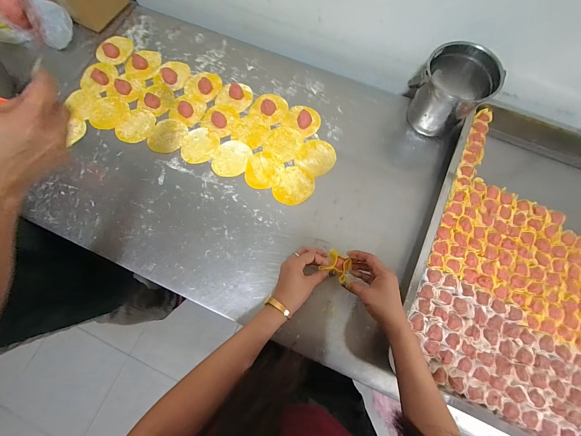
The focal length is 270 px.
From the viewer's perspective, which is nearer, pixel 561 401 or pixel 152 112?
pixel 561 401

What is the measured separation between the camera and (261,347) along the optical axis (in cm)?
37.7

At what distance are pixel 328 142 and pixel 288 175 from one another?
4.75 inches

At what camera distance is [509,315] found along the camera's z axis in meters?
0.463

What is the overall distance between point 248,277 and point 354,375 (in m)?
0.255

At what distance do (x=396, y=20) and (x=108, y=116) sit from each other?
659mm

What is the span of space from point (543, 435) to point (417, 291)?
0.275 metres

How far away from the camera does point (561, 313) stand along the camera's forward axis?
18.21 inches

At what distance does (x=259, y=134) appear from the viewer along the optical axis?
599 millimetres

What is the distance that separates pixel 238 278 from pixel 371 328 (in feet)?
0.868

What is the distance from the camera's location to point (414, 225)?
55.1 centimetres

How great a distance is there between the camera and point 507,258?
490mm

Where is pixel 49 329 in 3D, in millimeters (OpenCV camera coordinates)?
(-529, 244, 585)

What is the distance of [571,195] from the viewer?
0.584 meters

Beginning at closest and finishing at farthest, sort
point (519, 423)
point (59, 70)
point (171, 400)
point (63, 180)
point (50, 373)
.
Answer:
point (171, 400), point (519, 423), point (63, 180), point (59, 70), point (50, 373)

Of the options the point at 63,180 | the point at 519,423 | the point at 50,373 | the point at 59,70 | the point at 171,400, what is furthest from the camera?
the point at 50,373

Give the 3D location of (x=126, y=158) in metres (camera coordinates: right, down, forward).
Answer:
(-0.360, -0.130, 0.585)

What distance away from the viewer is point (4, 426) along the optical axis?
3.717ft

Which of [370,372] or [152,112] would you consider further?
[152,112]

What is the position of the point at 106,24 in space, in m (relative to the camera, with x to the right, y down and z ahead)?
(-0.473, -0.499, 0.685)

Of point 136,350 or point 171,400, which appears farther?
point 136,350

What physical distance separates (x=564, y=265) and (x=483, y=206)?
165mm

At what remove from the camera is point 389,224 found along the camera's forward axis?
0.551 m
